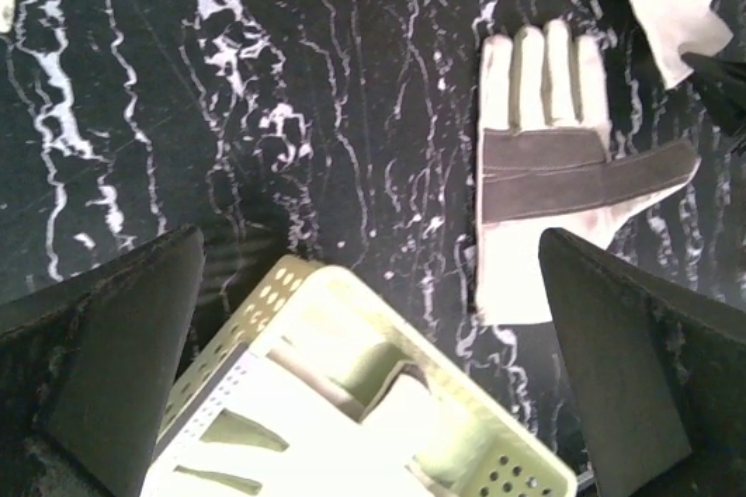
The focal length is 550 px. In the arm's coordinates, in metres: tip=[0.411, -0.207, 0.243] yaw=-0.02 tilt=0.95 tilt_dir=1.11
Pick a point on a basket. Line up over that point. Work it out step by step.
Basket: at (342, 332)
Where the gripper would land: (186, 185)
Error right in the image ≈ 0.107 m
Error up in the image ≈ -0.110 m
Image right, in the arm's axes = (cos(yaw), sin(yaw)) = (cos(-0.02), sin(-0.02)) = (1.000, -0.020)
Image up, in the arm's axes = (-sin(yaw), cos(yaw)) = (0.020, 1.000)
Move = error right * image right + error up * image up = 0.107 * (1.000, -0.020) + (-0.110) * (0.020, 1.000) = (0.105, -0.112) m
Target = tip + move = (0.411, -0.207) + (0.105, -0.112) = (0.516, -0.319) m
Distance to move = sqrt(0.105^2 + (-0.112)^2) = 0.154 m
Lined up to begin with (within 0.02 m)? 0.154 >= 0.02, so no
